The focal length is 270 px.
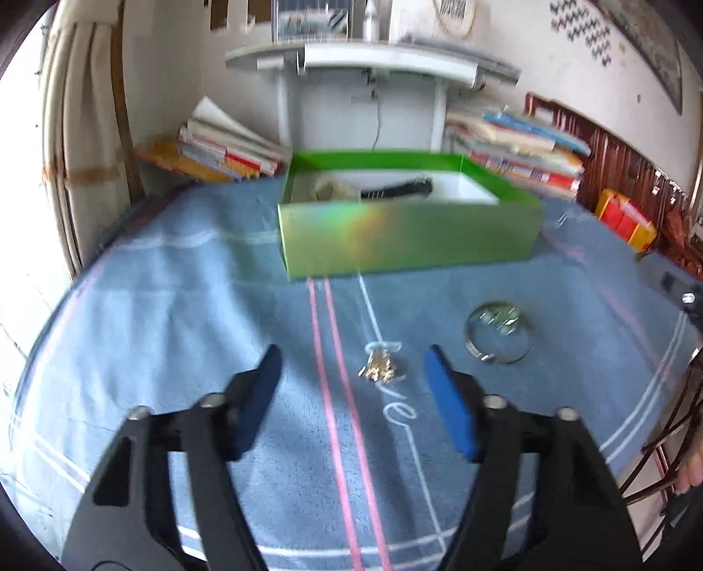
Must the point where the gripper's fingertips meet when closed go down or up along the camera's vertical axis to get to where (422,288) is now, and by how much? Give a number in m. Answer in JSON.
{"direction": "up", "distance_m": 0.026}

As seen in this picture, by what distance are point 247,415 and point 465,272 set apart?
0.246m

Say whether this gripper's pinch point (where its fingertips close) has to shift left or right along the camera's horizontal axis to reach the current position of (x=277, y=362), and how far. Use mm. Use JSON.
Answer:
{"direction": "left", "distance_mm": 30}

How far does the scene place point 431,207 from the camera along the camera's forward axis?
21.6 centimetres

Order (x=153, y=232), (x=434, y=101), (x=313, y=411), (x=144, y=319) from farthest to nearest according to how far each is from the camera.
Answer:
1. (x=434, y=101)
2. (x=153, y=232)
3. (x=144, y=319)
4. (x=313, y=411)

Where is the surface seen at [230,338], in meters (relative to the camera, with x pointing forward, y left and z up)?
(0.192, 0.094, -0.047)

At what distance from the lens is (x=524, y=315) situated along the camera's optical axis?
212 millimetres

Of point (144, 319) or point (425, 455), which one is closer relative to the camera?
point (425, 455)

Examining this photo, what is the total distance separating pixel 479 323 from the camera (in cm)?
20.7

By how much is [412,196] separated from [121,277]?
419 mm

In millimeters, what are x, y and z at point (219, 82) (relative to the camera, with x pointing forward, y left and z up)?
(441, 301, 449)

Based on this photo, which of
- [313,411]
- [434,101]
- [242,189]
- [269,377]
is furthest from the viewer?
[434,101]

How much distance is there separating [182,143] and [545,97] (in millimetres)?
979

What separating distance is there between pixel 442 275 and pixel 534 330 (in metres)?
0.105

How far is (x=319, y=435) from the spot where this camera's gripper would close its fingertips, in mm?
61

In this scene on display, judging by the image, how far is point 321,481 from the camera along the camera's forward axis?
0.117 m

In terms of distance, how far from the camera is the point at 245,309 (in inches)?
8.42

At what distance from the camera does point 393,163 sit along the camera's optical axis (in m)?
0.385

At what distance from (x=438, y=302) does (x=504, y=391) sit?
0.318ft

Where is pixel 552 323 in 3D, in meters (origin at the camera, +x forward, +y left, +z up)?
(0.202, -0.191, -0.043)

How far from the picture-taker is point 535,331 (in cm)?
19.7

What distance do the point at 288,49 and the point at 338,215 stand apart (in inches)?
10.21

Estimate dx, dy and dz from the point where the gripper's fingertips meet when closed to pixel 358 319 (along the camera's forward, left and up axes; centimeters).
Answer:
(8.3, -0.6, 0.2)

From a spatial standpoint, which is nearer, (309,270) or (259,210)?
(309,270)

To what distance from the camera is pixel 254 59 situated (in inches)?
10.15

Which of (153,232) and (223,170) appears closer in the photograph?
(153,232)

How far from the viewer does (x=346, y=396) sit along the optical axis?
0.524 feet
